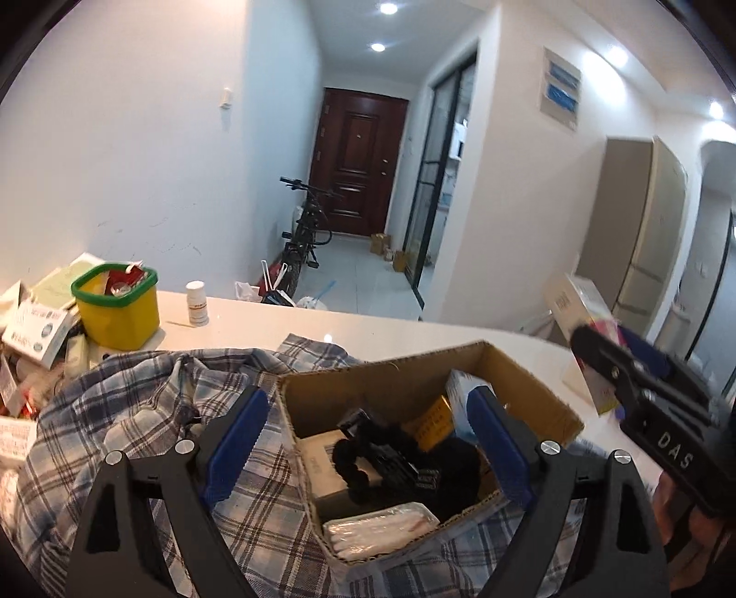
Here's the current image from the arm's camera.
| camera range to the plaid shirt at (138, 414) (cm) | 18.2 |
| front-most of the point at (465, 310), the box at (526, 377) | box at (526, 377) |
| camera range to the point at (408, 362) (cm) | 22.3 |
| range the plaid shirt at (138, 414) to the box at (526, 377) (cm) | 36.1 |
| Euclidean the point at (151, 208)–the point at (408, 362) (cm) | 88.6 |
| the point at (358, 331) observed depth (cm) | 44.1 |
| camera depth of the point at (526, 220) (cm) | 141.7 |
